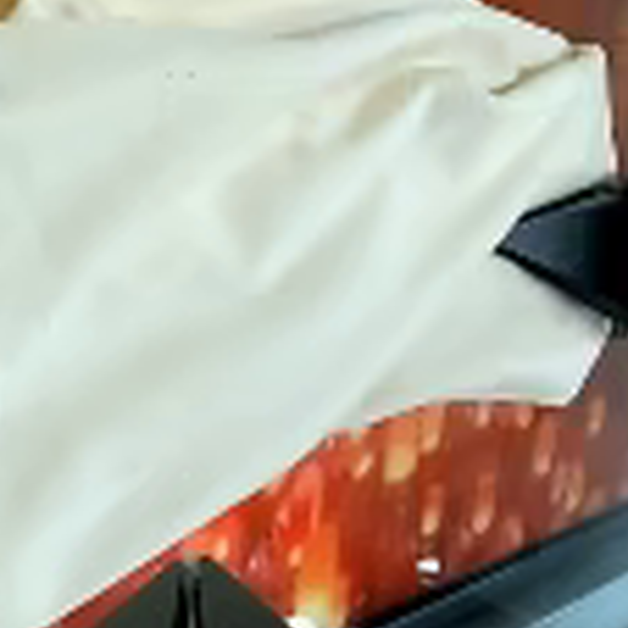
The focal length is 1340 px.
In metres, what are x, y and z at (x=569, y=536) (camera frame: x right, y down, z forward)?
(0.127, 0.111, 0.676)

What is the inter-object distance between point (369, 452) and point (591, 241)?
0.12 m

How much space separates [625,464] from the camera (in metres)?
0.70

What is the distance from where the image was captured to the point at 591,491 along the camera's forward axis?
26.82 inches

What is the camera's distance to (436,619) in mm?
595

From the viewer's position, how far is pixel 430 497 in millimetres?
563

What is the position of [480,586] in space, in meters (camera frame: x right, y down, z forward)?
(0.077, 0.126, 0.619)

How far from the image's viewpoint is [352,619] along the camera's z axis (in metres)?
0.54

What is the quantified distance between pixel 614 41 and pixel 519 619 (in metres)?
0.27

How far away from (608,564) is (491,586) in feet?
0.38

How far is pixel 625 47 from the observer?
595mm

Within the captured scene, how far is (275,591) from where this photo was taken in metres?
0.49

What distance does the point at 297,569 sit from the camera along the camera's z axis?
0.50m

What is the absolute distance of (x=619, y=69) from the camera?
595mm

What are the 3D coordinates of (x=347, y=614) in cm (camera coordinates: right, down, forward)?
(1.4, 12.1, 53.5)
